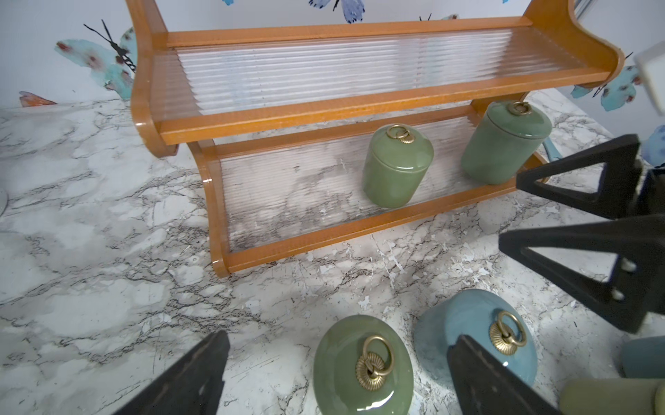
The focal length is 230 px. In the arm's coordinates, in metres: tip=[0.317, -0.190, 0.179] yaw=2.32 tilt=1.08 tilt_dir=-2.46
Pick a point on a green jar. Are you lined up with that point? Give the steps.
Green jar: pixel (363, 363)
Going straight down, the gripper lands at: (322, 361)
Error right in the picture ~ 0.028 m
Error up in the picture ~ -0.002 m
Picture right, in the arm's axes = (cos(yaw), sin(yaw)) = (cos(2.32), sin(2.32)) = (-0.681, 0.732)
Picture up, in the arm's axes = (-sin(yaw), cos(yaw)) = (-0.732, -0.681)
Move = error right * picture right + error up * picture up = 0.028 * (-0.681, 0.732) + (-0.002) * (-0.732, -0.681) = (-0.018, 0.022) m
New position = tip + move = (0.317, -0.190) + (-0.018, 0.022) = (0.299, -0.168) m
Length of the move = sqrt((-0.018)**2 + 0.022**2) = 0.028 m
Lined up (within 0.02 m)? 0.028 >= 0.02, so no
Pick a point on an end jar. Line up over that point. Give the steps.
End jar: pixel (503, 143)
Going straight down, the gripper lands at: (322, 361)
Error right in the picture ~ 0.226 m
Error up in the picture ~ 0.224 m
Picture right, in the arm's axes = (cos(yaw), sin(yaw)) = (cos(2.32), sin(2.32)) = (-0.681, 0.732)
Picture up, in the arm's axes = (-sin(yaw), cos(yaw)) = (-0.732, -0.681)
Move = error right * picture right + error up * picture up = 0.226 * (-0.681, 0.732) + 0.224 * (-0.732, -0.681) = (-0.318, 0.013) m
New position = tip + move = (0.317, -0.190) + (-0.318, 0.013) = (-0.001, -0.177) m
Length of the move = sqrt((-0.318)**2 + 0.013**2) = 0.318 m
Lined up already (within 0.02 m)? 0.318 >= 0.02, so no
